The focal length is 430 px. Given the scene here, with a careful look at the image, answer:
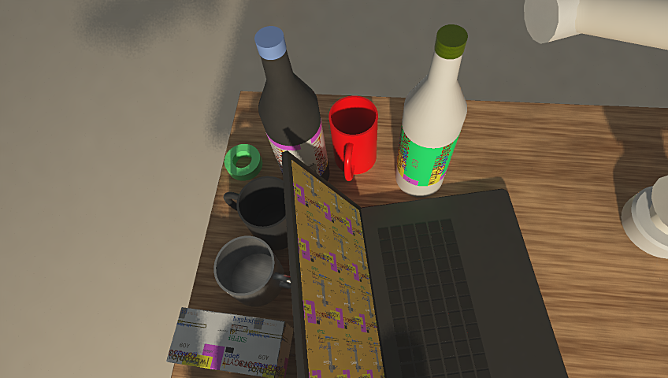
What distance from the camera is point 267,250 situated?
615 mm

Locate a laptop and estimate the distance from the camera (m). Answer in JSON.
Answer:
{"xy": [412, 287], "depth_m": 0.603}

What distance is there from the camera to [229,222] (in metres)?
0.680

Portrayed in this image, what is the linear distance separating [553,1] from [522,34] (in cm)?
142.0

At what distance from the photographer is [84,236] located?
1531 mm

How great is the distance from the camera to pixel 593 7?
20.21 inches

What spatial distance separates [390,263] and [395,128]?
9.46 inches

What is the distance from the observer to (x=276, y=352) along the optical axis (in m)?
0.523

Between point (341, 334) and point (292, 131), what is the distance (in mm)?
245

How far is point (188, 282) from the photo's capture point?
1432mm

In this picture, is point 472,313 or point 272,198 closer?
point 472,313

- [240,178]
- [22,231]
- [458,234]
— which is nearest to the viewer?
[458,234]

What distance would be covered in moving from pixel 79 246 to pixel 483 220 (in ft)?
4.705

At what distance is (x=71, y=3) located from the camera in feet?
6.792

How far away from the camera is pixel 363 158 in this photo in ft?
2.160

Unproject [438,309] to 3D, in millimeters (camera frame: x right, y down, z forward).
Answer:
(143, 166, 587)

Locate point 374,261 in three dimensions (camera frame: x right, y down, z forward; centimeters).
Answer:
(5.9, 10.5, 62.4)

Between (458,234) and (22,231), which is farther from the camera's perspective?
(22,231)

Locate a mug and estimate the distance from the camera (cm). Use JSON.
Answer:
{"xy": [354, 122], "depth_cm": 68.4}
